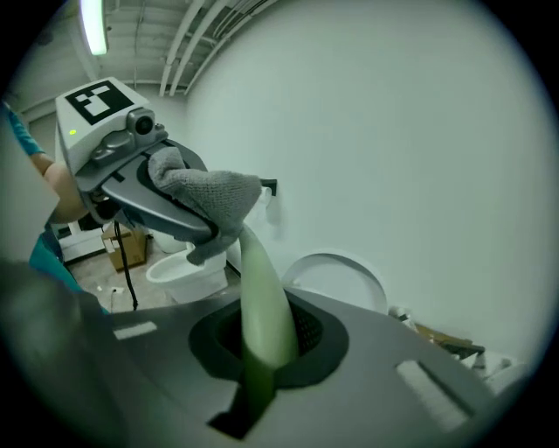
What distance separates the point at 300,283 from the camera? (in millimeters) 422 mm or so.
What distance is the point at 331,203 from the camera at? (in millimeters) Looks like 545 mm.
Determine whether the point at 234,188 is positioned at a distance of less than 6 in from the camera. Yep.
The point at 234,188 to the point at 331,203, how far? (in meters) About 0.531 m apart.
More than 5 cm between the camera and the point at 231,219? Yep.
